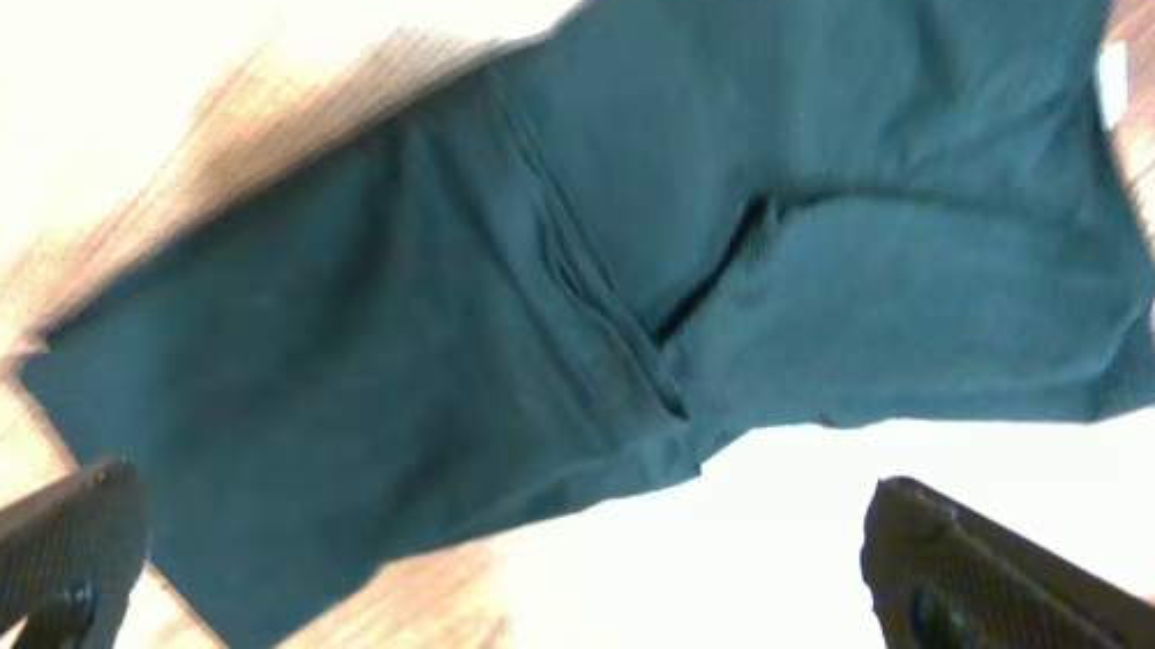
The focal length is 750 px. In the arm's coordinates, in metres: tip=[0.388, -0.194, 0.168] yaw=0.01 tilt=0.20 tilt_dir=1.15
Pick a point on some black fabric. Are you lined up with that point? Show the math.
Black fabric: pixel (751, 211)
Spot straight below the gripper: (466, 197)
Gap right in the image ≈ 0.103 m
Gap up in the image ≈ -0.007 m
Image right, in the arm's axes = (cos(yaw), sin(yaw)) = (cos(0.01), sin(0.01)) = (1.000, 0.010)
Image up, in the arm's axes = (-sin(yaw), cos(yaw)) = (-0.010, 1.000)
Move = gap right × image right + gap up × image up = 0.103 × (1.000, 0.010) + (-0.007) × (-0.010, 1.000) = (0.103, -0.006) m
New position = tip + move = (0.388, -0.194) + (0.103, -0.006) = (0.491, -0.200) m
Distance to move = √(0.103² + (-0.006)²) = 0.103 m
Lined up (within 0.02 m)? 0.103 ≥ 0.02, so no
